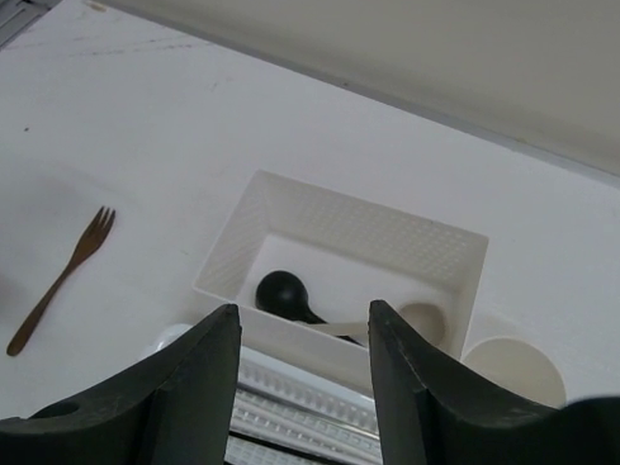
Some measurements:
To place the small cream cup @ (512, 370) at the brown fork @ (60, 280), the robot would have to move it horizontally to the left in the image.
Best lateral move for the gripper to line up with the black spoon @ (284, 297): left.
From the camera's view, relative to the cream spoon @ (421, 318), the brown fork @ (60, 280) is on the left.
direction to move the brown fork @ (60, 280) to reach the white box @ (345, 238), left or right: right
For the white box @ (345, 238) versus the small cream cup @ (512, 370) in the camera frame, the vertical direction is up.
